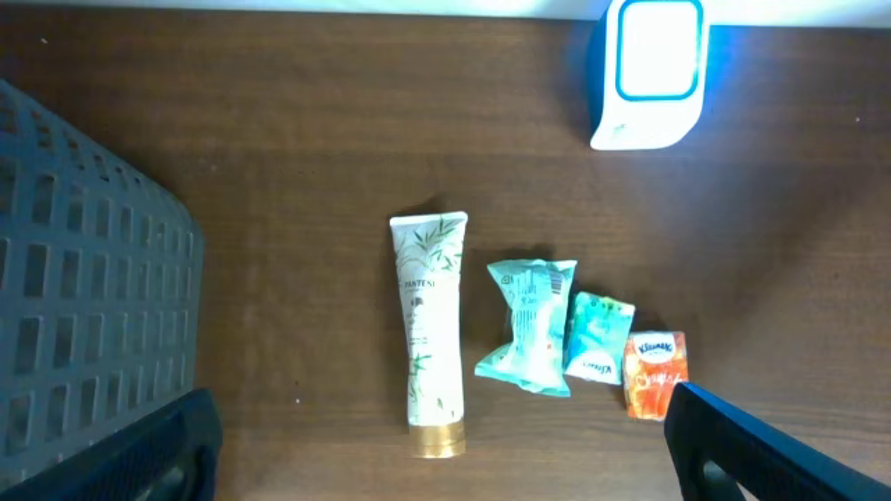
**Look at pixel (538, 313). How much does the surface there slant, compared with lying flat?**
Around 11 degrees

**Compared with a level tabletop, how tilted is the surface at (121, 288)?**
Around 82 degrees

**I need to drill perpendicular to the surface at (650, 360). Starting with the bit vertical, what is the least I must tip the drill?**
Around 10 degrees

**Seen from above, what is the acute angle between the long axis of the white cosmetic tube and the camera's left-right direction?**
Around 90 degrees

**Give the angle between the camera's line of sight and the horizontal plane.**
Around 83 degrees

